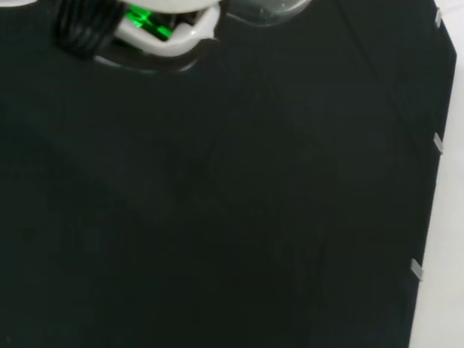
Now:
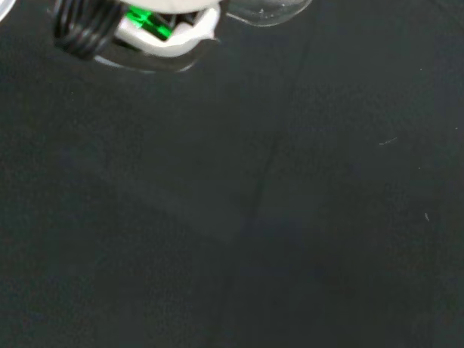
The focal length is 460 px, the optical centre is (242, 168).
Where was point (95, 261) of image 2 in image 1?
[35, 216]
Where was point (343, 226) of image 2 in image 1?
[255, 225]
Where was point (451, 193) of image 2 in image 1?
[342, 212]
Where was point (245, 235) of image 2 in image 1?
[174, 217]
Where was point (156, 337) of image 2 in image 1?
[78, 297]
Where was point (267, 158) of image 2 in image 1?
[204, 151]
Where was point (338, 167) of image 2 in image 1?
[260, 171]
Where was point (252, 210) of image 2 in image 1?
[184, 196]
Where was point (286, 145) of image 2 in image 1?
[222, 143]
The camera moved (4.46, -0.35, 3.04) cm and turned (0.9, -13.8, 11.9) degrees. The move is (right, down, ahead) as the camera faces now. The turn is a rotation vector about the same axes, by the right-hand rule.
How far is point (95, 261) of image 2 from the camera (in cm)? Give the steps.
Match in image 1: (35, 216)
Lens distortion: small
Without the rotation = (35, 216) rotated by (-0.9, 13.8, -11.9) degrees = (170, 248)
Disparity in x = 170 - 95 = 75 px
Pixels from centre = 170 - 242 = -72 px
Depth = (focal length * move right - pixels from centre * move ahead) / disparity = (460 * 4.46 - (-72) * 3.04) / 75 = (2051.6 - (-218.88)) / 75 = 2270.48 / 75 = 30.3 cm
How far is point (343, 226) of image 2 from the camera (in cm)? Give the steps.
Match in image 1: (255, 225)
Lens distortion: small
Without the rotation = (255, 225) rotated by (-0.9, 13.8, -11.9) degrees = (381, 219)
Disparity in x = 381 - 343 = 38 px
Pixels from centre = 381 - 242 = 139 px
Depth = (focal length * move right - pixels from centre * move ahead) / disparity = (460 * 4.46 - 139 * 3.04) / 38 = (2051.6 - 422.56) / 38 = 1629.04 / 38 = 42.9 cm
